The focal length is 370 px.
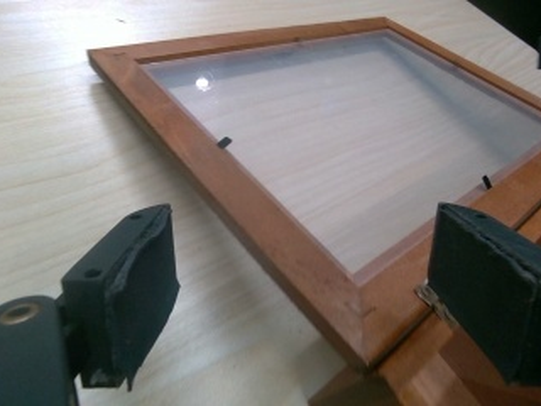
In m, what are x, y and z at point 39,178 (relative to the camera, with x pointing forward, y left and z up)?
(0.156, 0.099, 0.011)

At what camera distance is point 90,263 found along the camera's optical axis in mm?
66

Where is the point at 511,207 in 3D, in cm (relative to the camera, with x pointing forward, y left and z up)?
(16.3, -10.7, -0.2)

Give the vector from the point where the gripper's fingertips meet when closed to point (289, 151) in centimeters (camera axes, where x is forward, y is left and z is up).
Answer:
(10.1, -0.3, 3.8)

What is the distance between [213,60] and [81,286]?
0.681ft

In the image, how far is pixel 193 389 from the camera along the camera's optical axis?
12.8 centimetres

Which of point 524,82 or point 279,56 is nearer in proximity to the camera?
point 279,56

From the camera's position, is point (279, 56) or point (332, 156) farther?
point (279, 56)

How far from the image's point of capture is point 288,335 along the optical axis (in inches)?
5.88

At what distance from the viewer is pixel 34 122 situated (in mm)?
171

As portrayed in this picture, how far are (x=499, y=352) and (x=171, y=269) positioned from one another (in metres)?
0.070

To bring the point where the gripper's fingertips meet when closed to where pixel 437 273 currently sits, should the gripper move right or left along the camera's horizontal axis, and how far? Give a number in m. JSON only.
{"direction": "right", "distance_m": 0.032}

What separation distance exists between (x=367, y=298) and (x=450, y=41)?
1.261 feet

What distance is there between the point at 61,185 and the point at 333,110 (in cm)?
17.1

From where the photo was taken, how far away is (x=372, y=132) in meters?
0.248

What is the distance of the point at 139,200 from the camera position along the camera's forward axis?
0.165 m

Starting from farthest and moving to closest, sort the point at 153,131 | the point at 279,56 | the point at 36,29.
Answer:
the point at 279,56, the point at 36,29, the point at 153,131

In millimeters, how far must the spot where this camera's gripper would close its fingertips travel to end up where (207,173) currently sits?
42

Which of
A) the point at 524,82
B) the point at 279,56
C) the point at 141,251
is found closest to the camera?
the point at 141,251

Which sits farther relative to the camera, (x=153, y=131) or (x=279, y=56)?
(x=279, y=56)

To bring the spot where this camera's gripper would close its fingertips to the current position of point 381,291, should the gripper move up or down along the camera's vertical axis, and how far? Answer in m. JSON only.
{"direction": "down", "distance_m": 0.018}

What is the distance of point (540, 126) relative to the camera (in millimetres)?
247

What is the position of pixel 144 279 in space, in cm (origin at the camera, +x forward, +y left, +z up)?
(7.3, 2.5, -1.5)

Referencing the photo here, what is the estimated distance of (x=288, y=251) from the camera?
10.6 cm

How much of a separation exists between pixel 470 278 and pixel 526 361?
0.061 feet

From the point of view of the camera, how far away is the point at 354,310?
9.8cm

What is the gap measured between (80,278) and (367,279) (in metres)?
0.076
